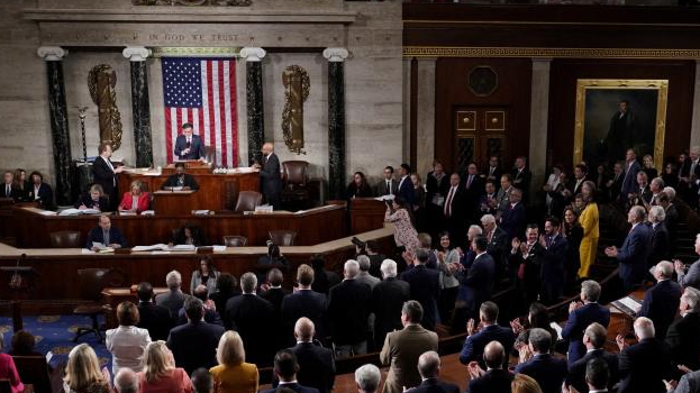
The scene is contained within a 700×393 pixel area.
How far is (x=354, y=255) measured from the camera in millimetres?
12297

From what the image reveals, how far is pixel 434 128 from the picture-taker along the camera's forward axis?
53.8 ft

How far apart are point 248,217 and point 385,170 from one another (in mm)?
2951

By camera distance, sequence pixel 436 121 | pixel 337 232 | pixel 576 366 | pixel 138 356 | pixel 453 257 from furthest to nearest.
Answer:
pixel 436 121
pixel 337 232
pixel 453 257
pixel 138 356
pixel 576 366

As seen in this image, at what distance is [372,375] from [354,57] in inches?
451

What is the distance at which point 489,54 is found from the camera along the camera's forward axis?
52.5 feet

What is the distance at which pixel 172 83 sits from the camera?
16.0 meters

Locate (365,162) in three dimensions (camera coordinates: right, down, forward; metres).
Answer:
(0.31, -0.66, 16.19)

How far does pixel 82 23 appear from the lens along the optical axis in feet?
51.0

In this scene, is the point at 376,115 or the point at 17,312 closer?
the point at 17,312

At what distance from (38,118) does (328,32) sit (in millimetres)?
5479

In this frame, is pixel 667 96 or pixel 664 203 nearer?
pixel 664 203

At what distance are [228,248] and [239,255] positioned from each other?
0.37 metres

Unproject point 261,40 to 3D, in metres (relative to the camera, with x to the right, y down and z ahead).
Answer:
(-1.60, -2.84, 15.65)

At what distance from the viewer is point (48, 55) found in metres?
15.7

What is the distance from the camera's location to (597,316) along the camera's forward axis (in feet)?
20.8

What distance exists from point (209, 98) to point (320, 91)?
6.79 feet

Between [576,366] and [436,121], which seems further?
[436,121]

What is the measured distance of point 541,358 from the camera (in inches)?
210

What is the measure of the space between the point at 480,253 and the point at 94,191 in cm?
668

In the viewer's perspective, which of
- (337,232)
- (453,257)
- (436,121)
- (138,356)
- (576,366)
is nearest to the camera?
(576,366)

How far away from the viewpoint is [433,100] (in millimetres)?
16264

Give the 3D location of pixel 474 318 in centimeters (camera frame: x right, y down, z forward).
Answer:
(139, 136, 924)
